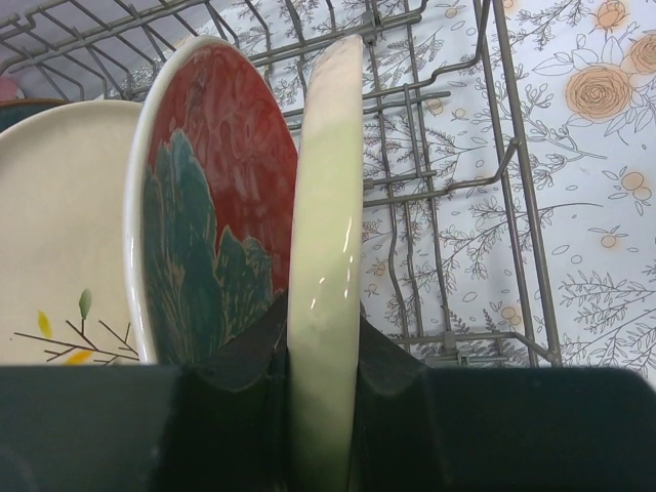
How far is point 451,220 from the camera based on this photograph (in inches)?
11.40

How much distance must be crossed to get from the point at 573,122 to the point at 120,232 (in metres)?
0.299

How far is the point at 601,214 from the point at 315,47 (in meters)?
0.244

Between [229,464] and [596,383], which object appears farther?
[229,464]

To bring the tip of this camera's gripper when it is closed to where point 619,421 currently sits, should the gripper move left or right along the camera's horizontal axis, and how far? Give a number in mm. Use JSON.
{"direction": "right", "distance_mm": 25}

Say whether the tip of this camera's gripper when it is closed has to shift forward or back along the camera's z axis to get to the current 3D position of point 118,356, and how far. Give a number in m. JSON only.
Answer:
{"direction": "forward", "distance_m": 0.057}

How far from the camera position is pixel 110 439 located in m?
0.030

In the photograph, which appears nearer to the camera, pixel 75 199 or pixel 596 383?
pixel 596 383

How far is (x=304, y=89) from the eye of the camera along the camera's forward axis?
329 millimetres

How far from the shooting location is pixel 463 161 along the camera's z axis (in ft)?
0.956

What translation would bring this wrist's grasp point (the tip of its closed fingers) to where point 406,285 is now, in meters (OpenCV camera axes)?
(0.064, 0.008, 0.142)

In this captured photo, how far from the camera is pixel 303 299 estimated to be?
0.087 metres

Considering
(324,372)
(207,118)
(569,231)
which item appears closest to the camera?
(324,372)

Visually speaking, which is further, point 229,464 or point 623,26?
point 623,26

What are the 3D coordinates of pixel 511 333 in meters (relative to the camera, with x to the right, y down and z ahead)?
(0.124, 0.054, 0.258)

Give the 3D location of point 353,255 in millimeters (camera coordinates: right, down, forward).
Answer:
(7, 1, 87)

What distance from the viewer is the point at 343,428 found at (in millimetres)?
84

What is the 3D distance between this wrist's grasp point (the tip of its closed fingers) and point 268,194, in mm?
115

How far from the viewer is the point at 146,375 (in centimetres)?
3.4

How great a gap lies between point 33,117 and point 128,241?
0.135 meters

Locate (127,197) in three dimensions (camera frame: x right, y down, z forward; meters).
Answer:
(-0.050, -0.014, 0.104)

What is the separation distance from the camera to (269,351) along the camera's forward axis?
8.8 cm

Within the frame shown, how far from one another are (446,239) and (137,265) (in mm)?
233

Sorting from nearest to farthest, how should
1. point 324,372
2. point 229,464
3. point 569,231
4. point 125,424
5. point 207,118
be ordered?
point 125,424
point 229,464
point 324,372
point 207,118
point 569,231

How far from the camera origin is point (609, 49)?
0.892ft

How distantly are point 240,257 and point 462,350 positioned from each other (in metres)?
0.167

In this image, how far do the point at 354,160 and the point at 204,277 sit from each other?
3.98 inches
